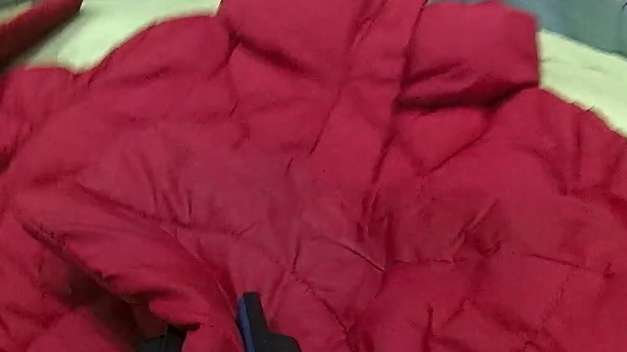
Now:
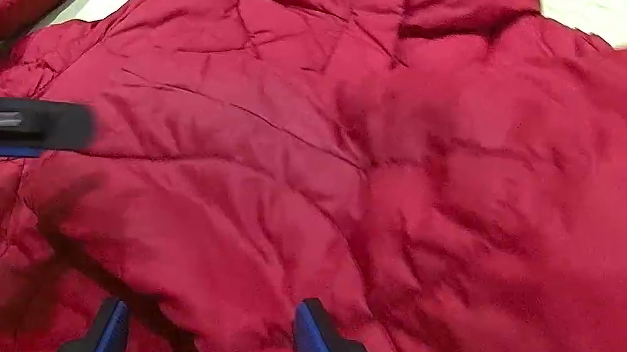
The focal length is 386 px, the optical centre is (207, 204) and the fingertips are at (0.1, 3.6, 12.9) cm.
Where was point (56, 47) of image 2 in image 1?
[36, 95]
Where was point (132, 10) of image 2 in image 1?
[117, 63]
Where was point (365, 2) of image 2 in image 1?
[362, 70]
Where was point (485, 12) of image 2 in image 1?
[485, 85]
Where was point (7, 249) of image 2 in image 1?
out of view
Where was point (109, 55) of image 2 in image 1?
[91, 112]
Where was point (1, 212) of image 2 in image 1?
out of view
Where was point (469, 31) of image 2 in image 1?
[467, 105]
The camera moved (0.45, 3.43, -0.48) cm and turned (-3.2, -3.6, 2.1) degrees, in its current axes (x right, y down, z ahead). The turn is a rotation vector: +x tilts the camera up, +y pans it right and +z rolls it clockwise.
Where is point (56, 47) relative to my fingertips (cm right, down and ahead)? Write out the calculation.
In image 1: (36, 95)
Lens distortion: too large to triangulate
Depth by eye ≈ 29.2 cm
Right of the camera ≈ -12.8 cm
Down from the camera ≈ -13.4 cm
Offset = (right, down, depth) − fingertips = (-12.8, -13.4, 29.2) − (0.1, 3.6, 12.9) = (-12.9, -17.0, 16.3) cm
Between the fingers? no
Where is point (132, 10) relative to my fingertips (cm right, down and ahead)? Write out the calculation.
In image 1: (117, 63)
Lens distortion: too large to triangulate
Depth by eye ≈ 28.6 cm
Right of the camera ≈ -6.1 cm
Down from the camera ≈ -16.0 cm
Offset = (right, down, depth) − fingertips = (-6.1, -16.0, 28.6) − (0.1, 3.6, 12.9) = (-6.2, -19.6, 15.7) cm
Between the fingers? no
